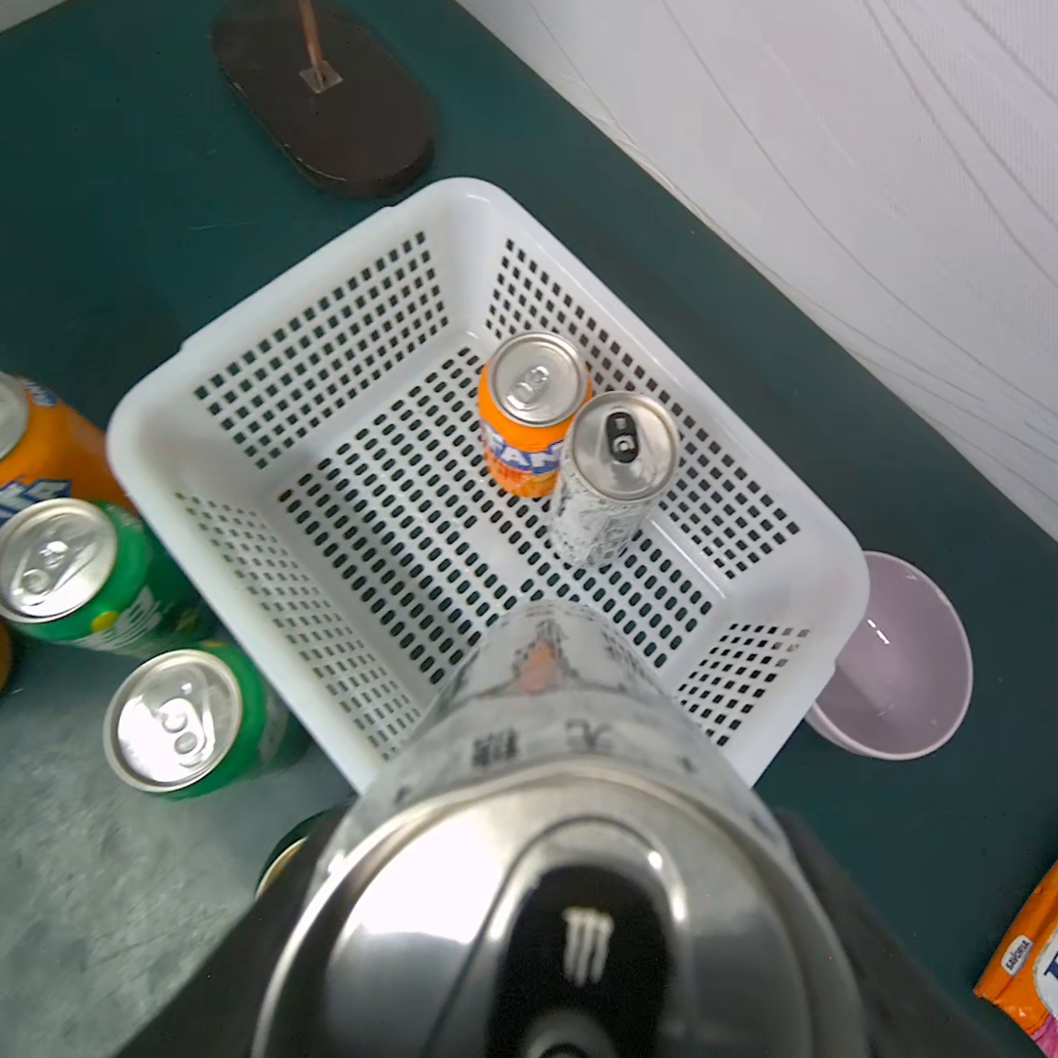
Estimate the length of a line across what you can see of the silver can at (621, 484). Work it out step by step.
Real size ~ 4.9 cm
Edge pixels: (560, 471), (663, 493)
Apparent size = sqrt((663 - 560)**2 + (493 - 471)**2) = 105 px
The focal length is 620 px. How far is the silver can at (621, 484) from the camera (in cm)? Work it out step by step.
Depth = focal length * real size / apparent size = 620 * 4.9 / 105 = 28.9 cm
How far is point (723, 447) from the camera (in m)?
0.361
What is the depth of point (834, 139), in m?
0.433
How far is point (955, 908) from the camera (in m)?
0.395
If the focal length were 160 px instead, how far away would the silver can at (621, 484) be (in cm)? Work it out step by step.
Depth = focal length * real size / apparent size = 160 * 4.9 / 105 = 7.5 cm
